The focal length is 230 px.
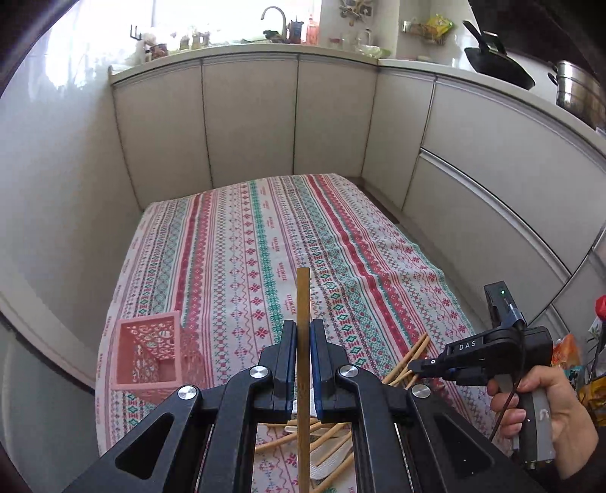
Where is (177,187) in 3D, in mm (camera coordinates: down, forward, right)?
(-375, 960, -607)

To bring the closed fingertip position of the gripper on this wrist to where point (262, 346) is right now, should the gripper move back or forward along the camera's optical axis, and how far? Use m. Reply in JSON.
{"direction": "forward", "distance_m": 0.161}

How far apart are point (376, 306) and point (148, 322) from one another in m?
0.310

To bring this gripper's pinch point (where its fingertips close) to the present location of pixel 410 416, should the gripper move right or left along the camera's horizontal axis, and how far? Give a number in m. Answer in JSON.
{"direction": "right", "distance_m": 0.034}

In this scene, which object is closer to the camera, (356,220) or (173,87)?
(356,220)

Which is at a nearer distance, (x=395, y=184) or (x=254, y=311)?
(x=254, y=311)

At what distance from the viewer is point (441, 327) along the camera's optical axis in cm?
32.2

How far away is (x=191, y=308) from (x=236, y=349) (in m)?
0.106

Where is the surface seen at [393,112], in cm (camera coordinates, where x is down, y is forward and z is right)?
(-70.3, 84.2, 40.8)

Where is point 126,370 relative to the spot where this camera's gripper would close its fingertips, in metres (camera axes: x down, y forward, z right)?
(0.068, 0.033, -0.176)

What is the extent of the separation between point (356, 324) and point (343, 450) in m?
0.178

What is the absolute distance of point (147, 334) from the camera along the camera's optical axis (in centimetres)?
20.5

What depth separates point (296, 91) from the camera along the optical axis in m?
0.819

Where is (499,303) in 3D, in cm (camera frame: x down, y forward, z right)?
(4.3, 19.4, 22.1)

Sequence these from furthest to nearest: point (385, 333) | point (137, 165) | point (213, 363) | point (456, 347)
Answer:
point (137, 165), point (385, 333), point (213, 363), point (456, 347)

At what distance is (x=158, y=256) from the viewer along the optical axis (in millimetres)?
396

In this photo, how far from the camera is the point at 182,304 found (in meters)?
0.330

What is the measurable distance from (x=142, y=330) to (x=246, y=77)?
3.245 feet

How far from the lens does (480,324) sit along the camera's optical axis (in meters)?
0.675

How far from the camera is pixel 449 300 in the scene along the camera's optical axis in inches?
14.10

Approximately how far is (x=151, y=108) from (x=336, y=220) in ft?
2.985

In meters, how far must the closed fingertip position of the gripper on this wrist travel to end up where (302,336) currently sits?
0.014

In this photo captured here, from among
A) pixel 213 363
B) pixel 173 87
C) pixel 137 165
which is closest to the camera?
pixel 213 363

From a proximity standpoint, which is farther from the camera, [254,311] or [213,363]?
[254,311]

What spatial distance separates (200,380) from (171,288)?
0.184 m

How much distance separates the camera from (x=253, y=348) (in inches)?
11.40

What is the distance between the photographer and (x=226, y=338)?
11.61 inches
